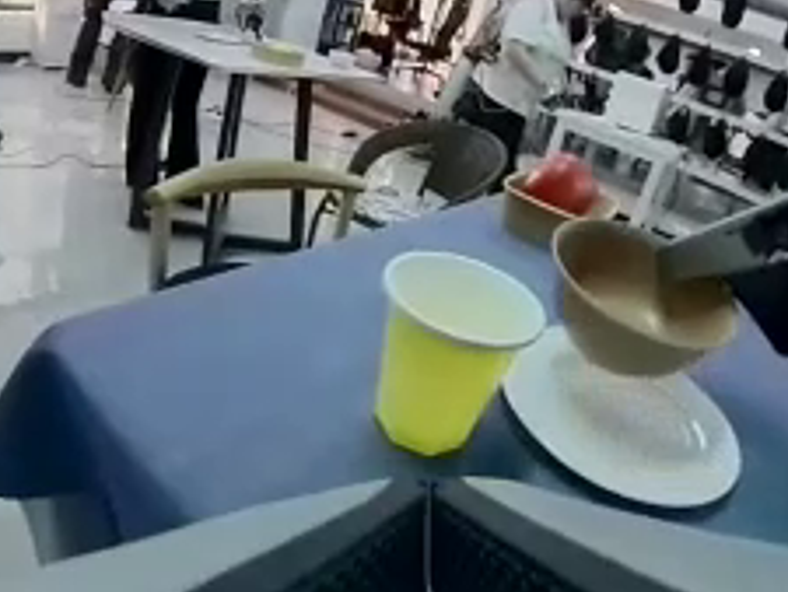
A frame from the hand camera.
the cup depth from viewpoint	0.208 m
the bowl at pixel (642, 296) distance from the cup at pixel (453, 345)	0.166 m
width (the cup)	0.056 m
the cup major axis length	0.093 m
depth of the bowl	0.317 m
